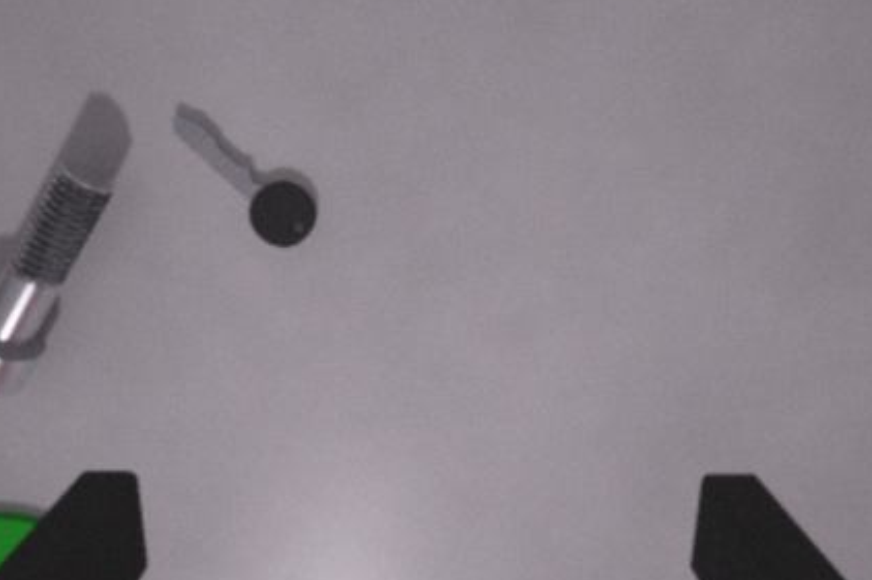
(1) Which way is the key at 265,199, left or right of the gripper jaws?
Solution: left
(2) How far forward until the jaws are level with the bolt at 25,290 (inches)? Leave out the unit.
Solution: 3.3
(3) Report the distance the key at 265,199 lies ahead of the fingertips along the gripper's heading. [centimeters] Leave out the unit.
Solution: 9.9
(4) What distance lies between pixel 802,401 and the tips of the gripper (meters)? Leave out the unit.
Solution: 0.166
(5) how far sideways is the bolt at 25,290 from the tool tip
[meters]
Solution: 0.113 left
